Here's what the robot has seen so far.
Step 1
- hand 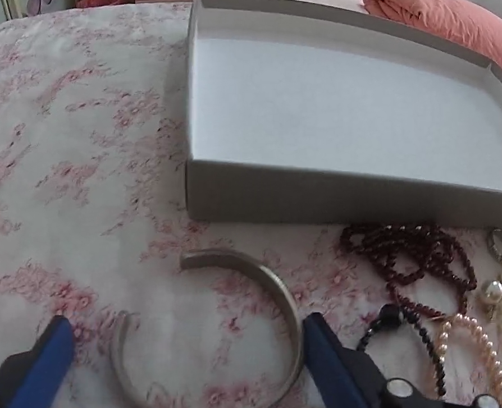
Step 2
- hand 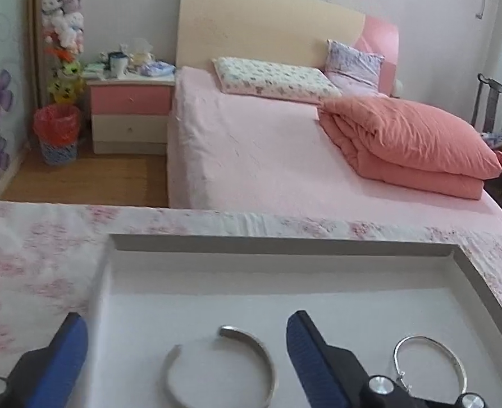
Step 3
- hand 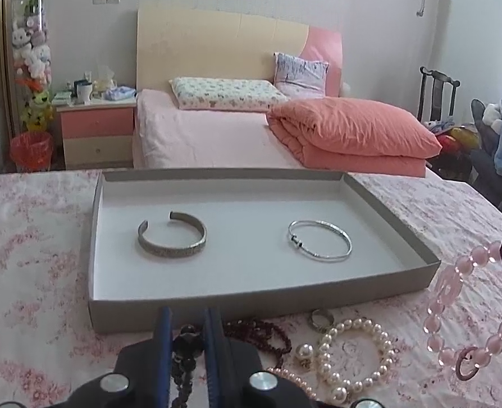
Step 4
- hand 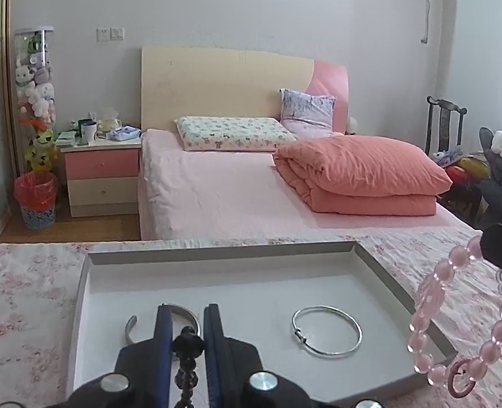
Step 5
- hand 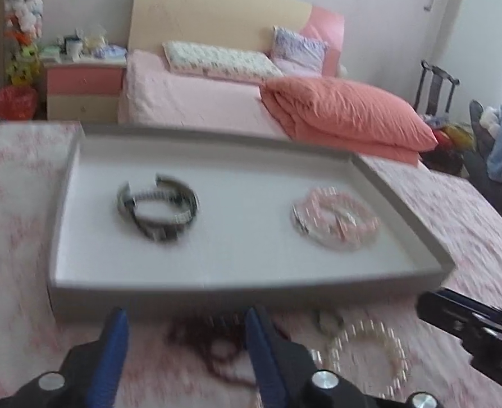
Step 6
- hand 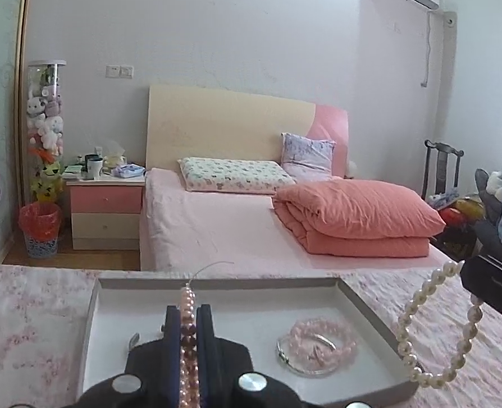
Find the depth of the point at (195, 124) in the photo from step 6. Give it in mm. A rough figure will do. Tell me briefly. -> Its depth is about 2248 millimeters.
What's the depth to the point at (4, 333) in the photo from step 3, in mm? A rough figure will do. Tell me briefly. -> I'd say 194 millimeters.
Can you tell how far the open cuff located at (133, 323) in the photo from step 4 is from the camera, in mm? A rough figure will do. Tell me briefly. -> It's about 289 millimeters away.
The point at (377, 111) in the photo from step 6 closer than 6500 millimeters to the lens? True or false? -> True
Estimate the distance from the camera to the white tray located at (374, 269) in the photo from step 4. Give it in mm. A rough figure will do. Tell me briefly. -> I'd estimate 399 millimeters.
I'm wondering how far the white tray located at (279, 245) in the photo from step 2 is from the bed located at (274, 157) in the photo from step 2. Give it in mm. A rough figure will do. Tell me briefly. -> Just about 937 millimeters.
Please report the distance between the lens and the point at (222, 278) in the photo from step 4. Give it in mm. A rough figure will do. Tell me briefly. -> 374 millimeters or so.
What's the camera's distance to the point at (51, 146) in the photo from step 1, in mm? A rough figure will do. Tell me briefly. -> Looks like 164 millimeters.
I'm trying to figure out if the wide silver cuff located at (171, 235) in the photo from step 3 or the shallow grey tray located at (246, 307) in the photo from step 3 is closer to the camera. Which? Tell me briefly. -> Looks like the shallow grey tray.
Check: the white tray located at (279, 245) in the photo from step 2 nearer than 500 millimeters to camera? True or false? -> True
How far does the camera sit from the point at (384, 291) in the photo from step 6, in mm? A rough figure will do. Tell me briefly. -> Looks like 526 millimeters.
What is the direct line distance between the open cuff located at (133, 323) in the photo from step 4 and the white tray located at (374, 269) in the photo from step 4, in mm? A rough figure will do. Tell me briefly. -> It comes to 282 millimeters.
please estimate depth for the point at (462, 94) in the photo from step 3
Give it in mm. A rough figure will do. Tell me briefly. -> 2564 millimeters, roughly.
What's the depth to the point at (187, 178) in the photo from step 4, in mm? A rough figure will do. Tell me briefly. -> It's 1487 millimeters away.
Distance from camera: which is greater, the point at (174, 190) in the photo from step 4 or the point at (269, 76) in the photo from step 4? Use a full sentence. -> The point at (269, 76) in the photo from step 4 is more distant.
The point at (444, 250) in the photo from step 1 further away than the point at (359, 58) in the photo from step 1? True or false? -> False
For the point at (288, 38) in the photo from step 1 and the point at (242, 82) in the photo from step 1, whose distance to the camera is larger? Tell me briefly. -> The point at (288, 38) in the photo from step 1.
